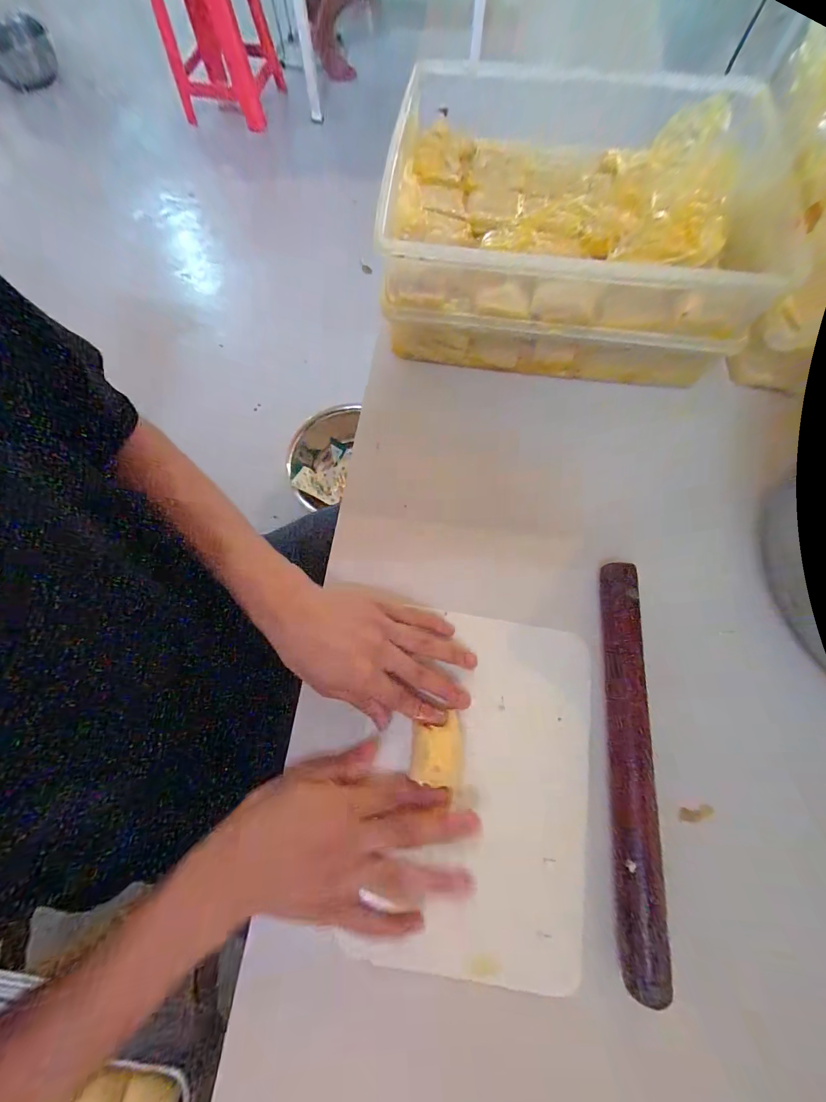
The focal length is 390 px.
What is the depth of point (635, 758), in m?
0.289
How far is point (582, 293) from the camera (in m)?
0.366
